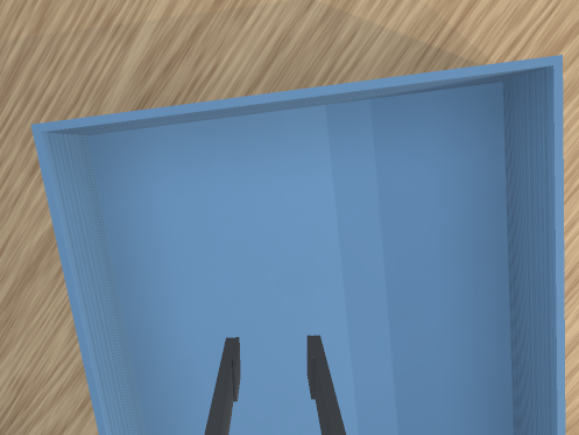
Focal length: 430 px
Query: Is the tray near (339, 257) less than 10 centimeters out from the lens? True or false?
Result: false
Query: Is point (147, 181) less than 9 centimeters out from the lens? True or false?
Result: false
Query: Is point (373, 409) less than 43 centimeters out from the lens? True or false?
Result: true
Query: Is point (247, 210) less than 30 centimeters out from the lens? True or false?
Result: true
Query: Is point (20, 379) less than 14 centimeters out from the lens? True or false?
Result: false
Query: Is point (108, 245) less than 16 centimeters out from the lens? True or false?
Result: false
